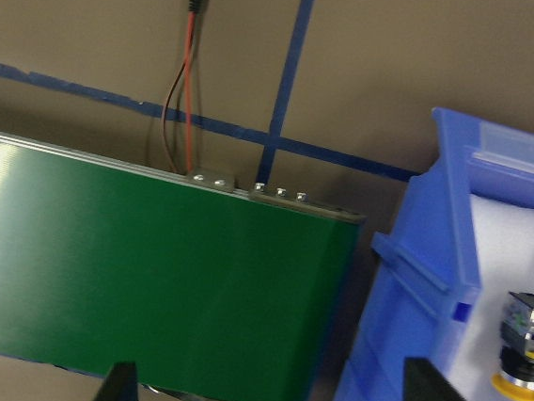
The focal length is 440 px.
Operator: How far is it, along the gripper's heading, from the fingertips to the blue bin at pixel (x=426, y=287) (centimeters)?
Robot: 10.6
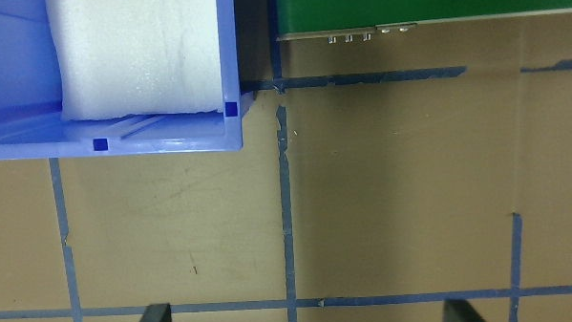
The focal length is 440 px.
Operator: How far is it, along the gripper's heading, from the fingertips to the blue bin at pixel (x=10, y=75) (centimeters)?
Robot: 20.5
